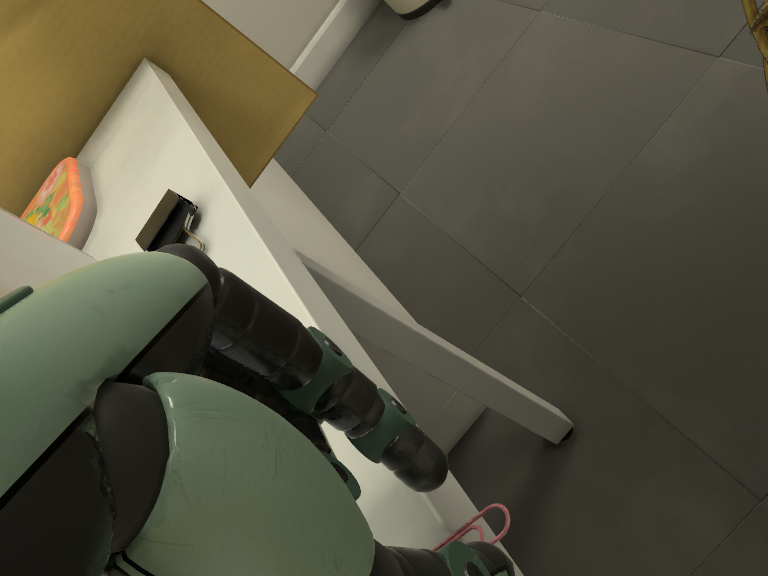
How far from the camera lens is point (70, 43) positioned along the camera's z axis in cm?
57.9

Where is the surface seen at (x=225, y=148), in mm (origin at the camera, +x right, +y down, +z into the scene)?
(-153, -135, 674)

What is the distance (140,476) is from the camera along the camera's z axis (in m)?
0.073

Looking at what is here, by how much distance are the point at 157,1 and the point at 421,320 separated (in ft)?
2.844

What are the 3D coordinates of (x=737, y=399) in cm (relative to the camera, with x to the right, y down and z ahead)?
(44.4, 14.0, 87.7)

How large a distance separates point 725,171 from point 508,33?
0.713 meters

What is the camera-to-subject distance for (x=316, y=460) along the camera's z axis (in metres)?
0.087

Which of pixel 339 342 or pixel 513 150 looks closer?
pixel 339 342

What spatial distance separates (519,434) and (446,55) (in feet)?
3.362

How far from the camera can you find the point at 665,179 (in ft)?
3.609

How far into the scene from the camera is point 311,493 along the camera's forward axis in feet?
0.273

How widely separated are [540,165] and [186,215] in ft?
3.470

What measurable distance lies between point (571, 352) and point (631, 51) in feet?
1.936

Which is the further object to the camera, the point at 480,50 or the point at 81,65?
the point at 480,50

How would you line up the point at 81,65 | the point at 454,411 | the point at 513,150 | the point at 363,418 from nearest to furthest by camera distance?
the point at 363,418 < the point at 81,65 < the point at 454,411 < the point at 513,150

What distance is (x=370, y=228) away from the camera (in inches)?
63.82

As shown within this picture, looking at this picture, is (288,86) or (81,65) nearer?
(81,65)

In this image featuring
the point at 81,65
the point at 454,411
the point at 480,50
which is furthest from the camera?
the point at 480,50

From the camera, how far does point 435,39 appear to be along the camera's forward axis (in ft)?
5.880

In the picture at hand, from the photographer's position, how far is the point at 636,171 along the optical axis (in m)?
1.147

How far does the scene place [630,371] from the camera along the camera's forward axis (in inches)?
39.26

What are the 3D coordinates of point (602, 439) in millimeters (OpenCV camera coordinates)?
(307, 213, 981)

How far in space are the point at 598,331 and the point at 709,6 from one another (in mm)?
607
